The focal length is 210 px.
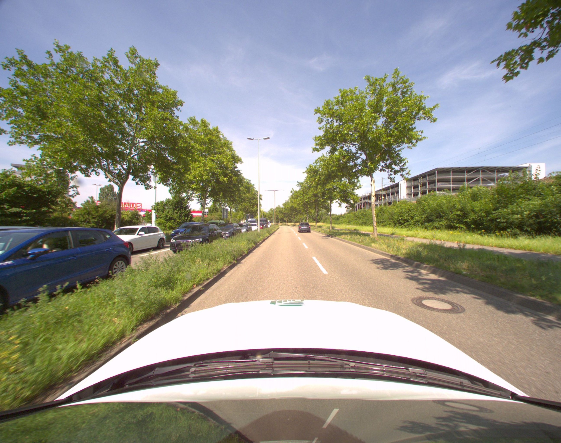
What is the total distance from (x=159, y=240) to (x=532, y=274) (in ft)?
49.0

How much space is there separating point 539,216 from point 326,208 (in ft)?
106

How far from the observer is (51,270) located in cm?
391

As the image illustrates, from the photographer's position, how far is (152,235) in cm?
1194

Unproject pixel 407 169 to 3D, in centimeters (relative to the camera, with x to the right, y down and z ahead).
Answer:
(943, -383, 1616)

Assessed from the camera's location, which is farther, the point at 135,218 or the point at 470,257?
the point at 135,218

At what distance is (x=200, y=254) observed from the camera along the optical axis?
6607 millimetres

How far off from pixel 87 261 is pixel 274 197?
52417 millimetres

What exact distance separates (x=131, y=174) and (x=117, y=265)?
1158cm

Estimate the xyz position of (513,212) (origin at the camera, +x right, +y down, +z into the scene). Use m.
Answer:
(16.58, -0.53, 15.17)

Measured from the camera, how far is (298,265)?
7536 mm

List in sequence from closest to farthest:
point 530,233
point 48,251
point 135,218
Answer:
point 48,251 < point 530,233 < point 135,218

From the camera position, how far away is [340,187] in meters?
26.4

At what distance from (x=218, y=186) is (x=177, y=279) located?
82.2 feet

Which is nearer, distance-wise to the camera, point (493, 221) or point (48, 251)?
point (48, 251)

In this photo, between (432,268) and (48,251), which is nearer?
(48,251)

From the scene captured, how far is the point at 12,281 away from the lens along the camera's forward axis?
3361mm

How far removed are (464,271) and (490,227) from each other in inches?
640

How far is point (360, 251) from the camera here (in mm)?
10707

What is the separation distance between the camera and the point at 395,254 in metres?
8.40

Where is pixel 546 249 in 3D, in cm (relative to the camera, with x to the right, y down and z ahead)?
(1139, 125, 913)

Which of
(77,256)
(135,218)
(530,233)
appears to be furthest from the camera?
(135,218)

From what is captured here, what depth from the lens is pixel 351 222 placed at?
182ft
